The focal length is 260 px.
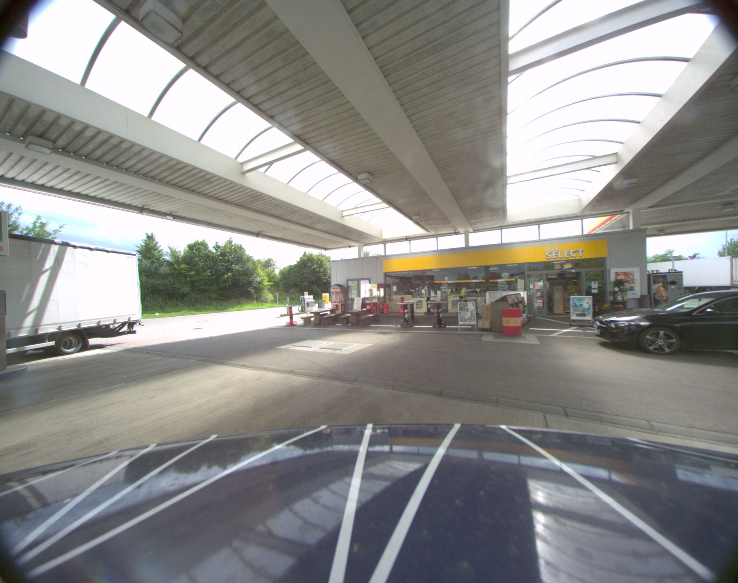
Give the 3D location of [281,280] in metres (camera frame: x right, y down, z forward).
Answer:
(-13.85, -2.18, 40.30)

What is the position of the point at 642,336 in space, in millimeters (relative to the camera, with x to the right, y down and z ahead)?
(6665, 1021, 6342)

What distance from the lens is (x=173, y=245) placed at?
26.5 metres

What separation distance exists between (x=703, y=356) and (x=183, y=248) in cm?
3581

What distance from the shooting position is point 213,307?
94.1 ft

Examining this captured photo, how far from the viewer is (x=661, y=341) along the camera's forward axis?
19.7ft

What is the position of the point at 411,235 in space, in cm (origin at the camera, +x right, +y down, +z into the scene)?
(250, -358, 1579)

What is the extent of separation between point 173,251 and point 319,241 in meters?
20.0

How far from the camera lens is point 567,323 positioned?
11602 mm

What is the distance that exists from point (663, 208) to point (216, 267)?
35712mm

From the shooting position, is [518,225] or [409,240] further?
[409,240]

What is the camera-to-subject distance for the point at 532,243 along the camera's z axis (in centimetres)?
1340

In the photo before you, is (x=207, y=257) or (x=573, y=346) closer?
(x=573, y=346)

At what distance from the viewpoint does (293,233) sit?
45.9 feet

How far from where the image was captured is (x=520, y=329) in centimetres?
973

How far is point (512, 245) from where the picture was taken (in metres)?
13.8

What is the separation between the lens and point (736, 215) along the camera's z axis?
43.0ft

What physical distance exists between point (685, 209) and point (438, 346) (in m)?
14.1

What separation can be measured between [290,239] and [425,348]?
447 inches

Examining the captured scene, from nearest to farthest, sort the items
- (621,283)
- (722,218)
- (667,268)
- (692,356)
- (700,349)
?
(700,349) < (692,356) < (621,283) < (722,218) < (667,268)

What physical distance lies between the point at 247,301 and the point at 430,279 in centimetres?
2355

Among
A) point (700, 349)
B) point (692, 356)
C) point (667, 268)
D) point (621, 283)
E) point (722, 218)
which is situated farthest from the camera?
point (667, 268)

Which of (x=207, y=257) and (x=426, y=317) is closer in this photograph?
(x=426, y=317)
